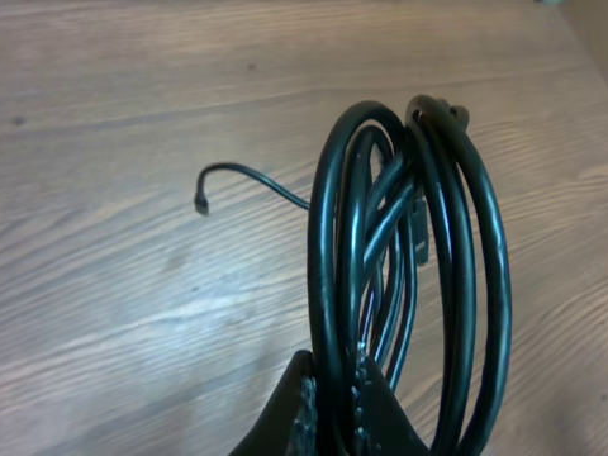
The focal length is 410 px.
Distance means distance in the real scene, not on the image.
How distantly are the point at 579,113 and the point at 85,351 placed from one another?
83.4 centimetres

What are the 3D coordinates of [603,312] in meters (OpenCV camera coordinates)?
(0.431, 0.121, 0.550)

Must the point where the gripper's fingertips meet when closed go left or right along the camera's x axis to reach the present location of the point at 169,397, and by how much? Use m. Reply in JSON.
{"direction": "left", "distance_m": 0.124}

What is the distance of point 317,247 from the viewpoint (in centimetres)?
8.6

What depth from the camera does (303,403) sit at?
71 millimetres

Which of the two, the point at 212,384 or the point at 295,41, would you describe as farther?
the point at 295,41

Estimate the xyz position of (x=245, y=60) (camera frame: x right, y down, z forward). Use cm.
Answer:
(-7.3, -21.2, 52.9)

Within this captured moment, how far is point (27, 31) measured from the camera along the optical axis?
459mm

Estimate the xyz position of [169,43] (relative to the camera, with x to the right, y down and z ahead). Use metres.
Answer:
(-0.159, -0.220, 0.505)

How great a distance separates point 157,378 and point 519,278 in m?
0.451

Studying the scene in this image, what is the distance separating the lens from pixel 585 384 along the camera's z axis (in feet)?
1.629

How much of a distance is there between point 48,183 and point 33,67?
0.133m

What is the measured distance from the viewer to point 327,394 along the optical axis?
0.084 meters

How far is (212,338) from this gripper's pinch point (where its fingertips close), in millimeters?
323

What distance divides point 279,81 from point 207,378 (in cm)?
36.1

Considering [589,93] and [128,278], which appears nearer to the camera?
[128,278]

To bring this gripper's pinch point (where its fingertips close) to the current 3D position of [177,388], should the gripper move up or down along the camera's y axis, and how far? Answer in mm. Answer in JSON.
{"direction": "down", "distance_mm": 107}

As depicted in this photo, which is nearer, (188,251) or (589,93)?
(188,251)

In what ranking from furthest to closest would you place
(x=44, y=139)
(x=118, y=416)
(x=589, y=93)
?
1. (x=589, y=93)
2. (x=44, y=139)
3. (x=118, y=416)

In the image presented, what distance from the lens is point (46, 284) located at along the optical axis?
376 millimetres

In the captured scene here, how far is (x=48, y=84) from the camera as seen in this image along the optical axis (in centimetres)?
44.4

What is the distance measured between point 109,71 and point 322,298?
478 millimetres

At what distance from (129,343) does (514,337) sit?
0.433m

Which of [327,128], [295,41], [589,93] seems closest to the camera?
[327,128]

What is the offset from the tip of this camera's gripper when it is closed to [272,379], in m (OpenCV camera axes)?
(-0.037, 0.111, 0.302)

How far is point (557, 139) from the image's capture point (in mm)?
662

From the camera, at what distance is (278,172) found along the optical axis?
482 mm
